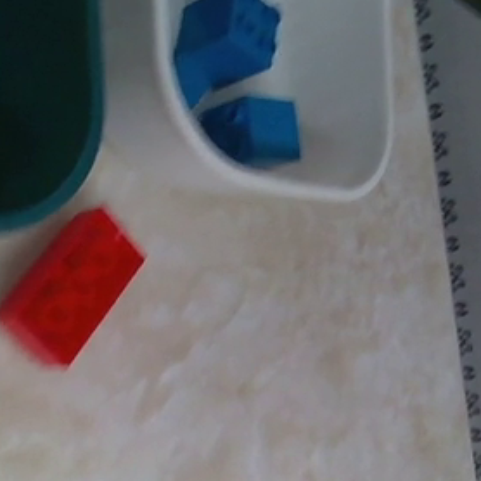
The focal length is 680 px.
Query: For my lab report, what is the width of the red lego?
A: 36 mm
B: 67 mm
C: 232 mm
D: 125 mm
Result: A
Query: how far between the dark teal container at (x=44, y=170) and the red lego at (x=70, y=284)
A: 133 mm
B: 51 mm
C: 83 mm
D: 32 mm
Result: B
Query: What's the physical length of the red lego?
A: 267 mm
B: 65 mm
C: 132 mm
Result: B
